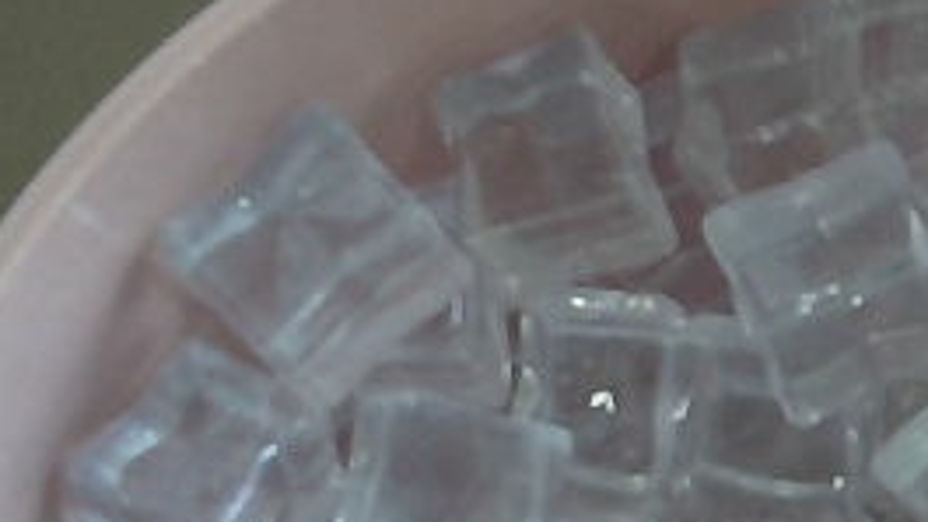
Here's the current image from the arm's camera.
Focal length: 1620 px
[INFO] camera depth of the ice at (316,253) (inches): 7.1
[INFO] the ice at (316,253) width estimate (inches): 1.0
